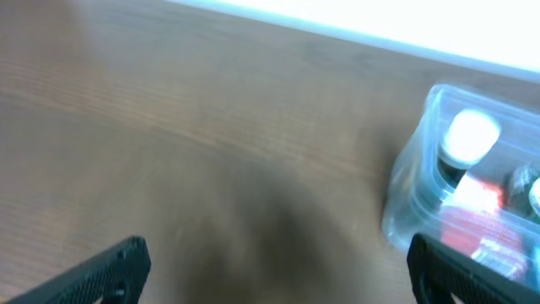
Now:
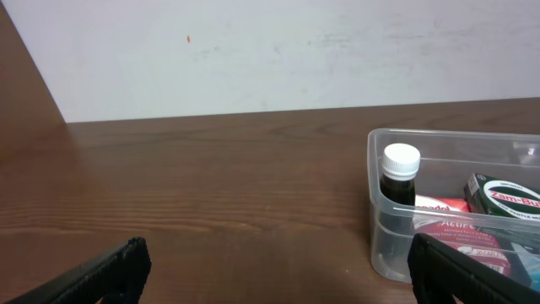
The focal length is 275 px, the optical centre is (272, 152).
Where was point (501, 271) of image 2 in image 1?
[514, 270]
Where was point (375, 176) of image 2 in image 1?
[431, 145]
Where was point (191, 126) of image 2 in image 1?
[211, 13]
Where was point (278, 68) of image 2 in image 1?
out of view
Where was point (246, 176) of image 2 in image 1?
[266, 93]
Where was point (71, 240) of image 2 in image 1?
[60, 116]
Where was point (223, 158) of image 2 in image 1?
[242, 63]
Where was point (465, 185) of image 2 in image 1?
[509, 172]
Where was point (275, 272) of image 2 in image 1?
[280, 209]
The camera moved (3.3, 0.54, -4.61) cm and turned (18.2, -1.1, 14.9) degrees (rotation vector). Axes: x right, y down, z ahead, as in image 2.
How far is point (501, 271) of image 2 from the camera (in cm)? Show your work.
Match in image 1: (514, 270)
Lens distortion: small
Corrected for the turn = (514, 270) rotated by (-18.2, 1.1, -14.9) degrees = (607, 308)
Disparity in x = 607 − 501 = 106 px
Pixels from centre = 607 − 272 = 335 px
Depth = (focal length × move right − pixels from centre × move ahead) / disparity = (275 × 3.3 − 335 × (-4.61)) / 106 = (907.5 − (-1544.35)) / 106 = 2451.85 / 106 = 23.1 cm
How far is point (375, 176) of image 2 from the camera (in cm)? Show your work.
Match in image 1: (431, 145)
Lens distortion: small
Corrected for the turn = (431, 145) rotated by (-18.2, 1.1, -14.9) degrees = (445, 190)
Disparity in x = 445 − 375 = 70 px
Pixels from centre = 445 − 272 = 173 px
Depth = (focal length × move right − pixels from centre × move ahead) / disparity = (275 × 3.3 − 173 × (-4.61)) / 70 = (907.5 − (-797.53)) / 70 = 1705.03 / 70 = 24.4 cm
